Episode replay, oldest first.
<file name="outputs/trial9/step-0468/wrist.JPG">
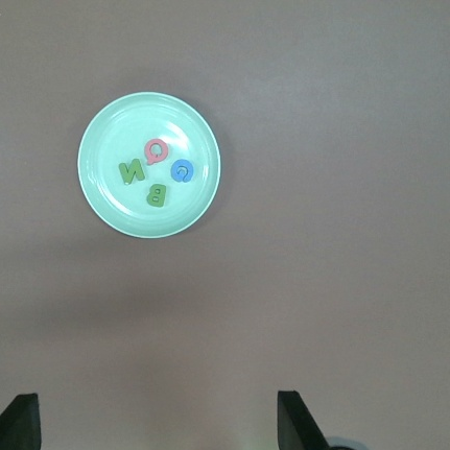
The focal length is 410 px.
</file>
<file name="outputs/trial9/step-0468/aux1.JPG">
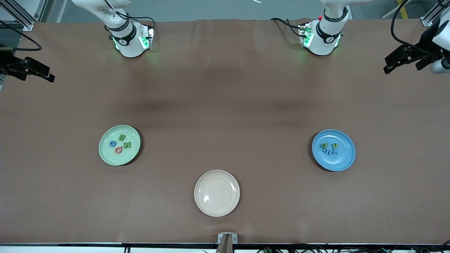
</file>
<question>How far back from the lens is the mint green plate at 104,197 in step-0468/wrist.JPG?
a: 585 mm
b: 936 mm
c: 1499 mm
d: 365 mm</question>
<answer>a: 585 mm</answer>
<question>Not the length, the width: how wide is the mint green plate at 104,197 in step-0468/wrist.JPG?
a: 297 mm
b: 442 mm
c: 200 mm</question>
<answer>c: 200 mm</answer>
